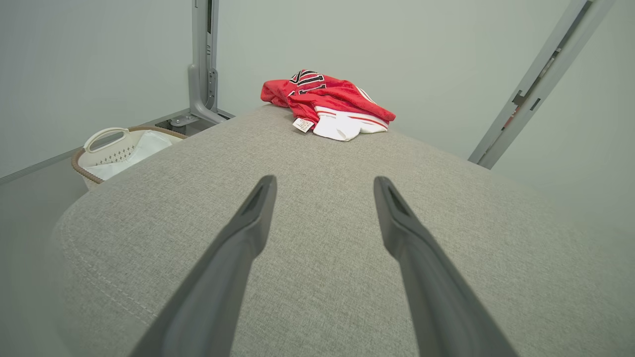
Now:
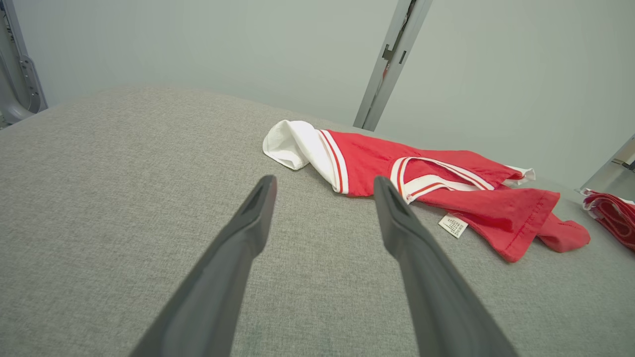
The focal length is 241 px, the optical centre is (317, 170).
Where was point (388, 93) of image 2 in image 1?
[511, 137]
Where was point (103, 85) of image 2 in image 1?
[257, 96]
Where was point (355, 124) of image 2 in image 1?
[467, 162]
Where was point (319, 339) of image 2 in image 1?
hidden
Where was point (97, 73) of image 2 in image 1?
[256, 86]
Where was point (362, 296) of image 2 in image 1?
[502, 305]
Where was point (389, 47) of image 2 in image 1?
[521, 93]
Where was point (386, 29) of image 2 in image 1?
[522, 75]
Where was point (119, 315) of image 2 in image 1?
[332, 256]
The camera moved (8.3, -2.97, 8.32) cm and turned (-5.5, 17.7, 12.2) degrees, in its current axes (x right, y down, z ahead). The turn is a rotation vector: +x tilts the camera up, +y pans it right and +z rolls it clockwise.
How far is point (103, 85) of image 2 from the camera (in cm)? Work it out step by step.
Same point in image 1: (257, 96)
Lens distortion: too large to triangulate
Depth ≈ 69.5 cm
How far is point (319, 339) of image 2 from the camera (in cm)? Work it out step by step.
Same point in image 1: hidden, so can't triangulate
Depth ≈ 16.3 cm
